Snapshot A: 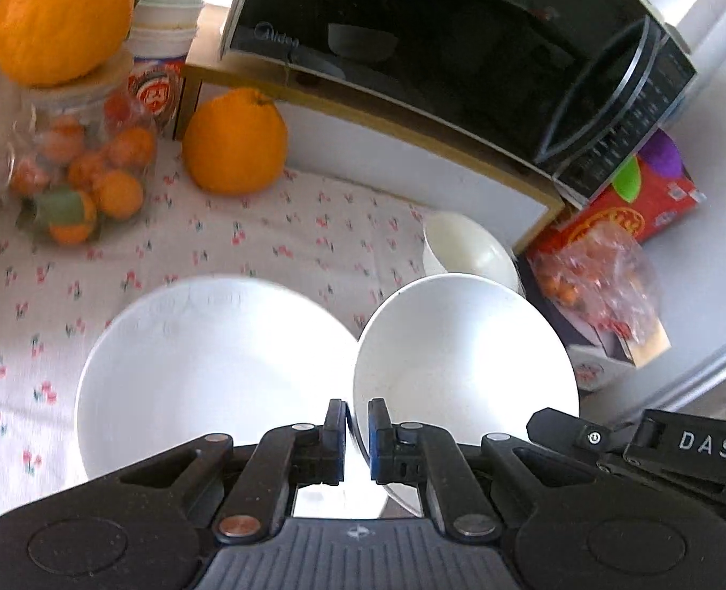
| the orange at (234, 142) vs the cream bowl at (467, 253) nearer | orange |
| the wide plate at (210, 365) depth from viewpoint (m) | 0.222 |
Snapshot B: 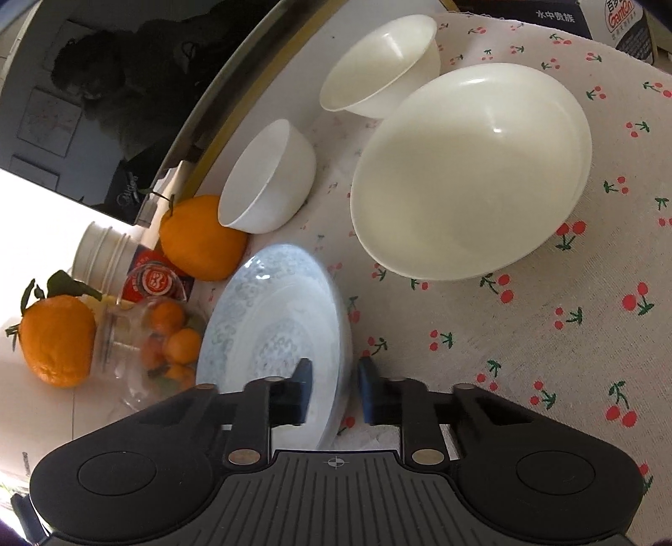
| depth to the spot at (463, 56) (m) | 0.173 |
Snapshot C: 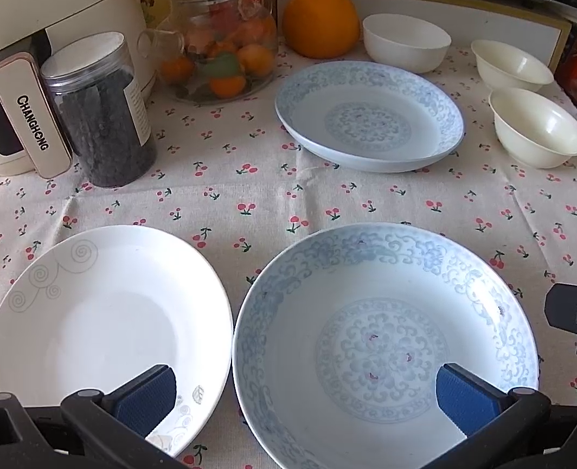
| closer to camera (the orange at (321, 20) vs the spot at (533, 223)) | spot at (533, 223) |
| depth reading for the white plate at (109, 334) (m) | 0.239 |
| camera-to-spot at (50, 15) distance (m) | 0.270 |
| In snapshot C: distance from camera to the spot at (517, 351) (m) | 0.197 |
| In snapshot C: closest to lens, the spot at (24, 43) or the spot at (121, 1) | spot at (24, 43) |
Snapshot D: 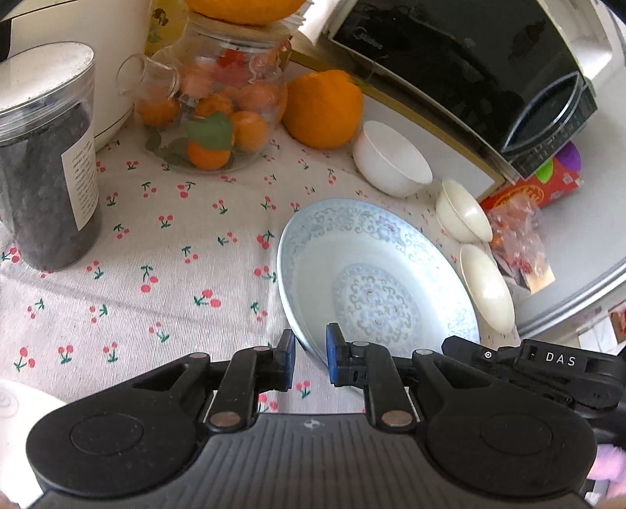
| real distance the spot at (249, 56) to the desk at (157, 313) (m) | 0.198 |
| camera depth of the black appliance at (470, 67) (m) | 0.276 |
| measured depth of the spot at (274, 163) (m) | 0.274 |
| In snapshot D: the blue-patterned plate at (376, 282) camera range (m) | 0.238 |
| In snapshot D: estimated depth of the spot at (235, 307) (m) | 0.183 |
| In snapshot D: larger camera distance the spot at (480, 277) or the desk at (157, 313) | spot at (480, 277) |
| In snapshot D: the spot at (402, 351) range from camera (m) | 0.214 |
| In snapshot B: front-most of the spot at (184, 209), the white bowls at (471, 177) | white bowls at (471, 177) |
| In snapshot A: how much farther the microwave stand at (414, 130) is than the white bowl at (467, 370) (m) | 0.207 |
